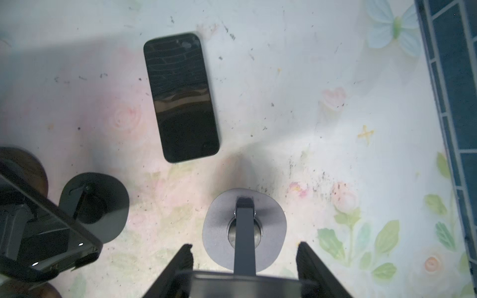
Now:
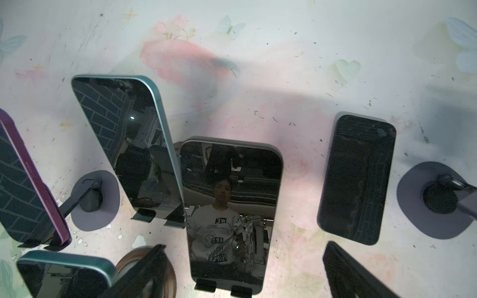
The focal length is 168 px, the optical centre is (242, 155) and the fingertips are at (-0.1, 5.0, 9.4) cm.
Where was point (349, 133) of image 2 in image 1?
[159, 59]
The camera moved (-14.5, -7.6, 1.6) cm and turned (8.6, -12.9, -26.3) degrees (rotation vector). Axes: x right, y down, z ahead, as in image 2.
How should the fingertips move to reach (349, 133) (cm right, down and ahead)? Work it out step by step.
In image 1: (159, 59)
Lens distortion: small
With the camera's turn undone = (159, 59) rotated by (-8.6, 12.9, 26.3) degrees = (243, 78)
Parallax in x = 243 - 349 = -106 px
Pixels from centre = 243 - 242 = 1 px
Depth = (focal length * move right - pixels from centre * move ahead) / parallax = (168 * (-14.5) - 1 * 1.6) / (-106) = (-2436 - 1.6) / (-106) = -2437.6 / (-106) = 23.0 cm
Right of the camera = (x - centre x) * depth / focal length = (349 - 242) * 23.0 / 168 = 14.6 cm
Down from the camera = (y - centre y) * depth / focal length = (133 - 155) * 23.0 / 168 = -3.0 cm
From the fingertips = (right, down, depth) - fingertips = (14.6, -3.0, 23.0) - (-0.1, 5.0, 9.4) = (14.7, -8.0, 13.6) cm
Between the fingers? no
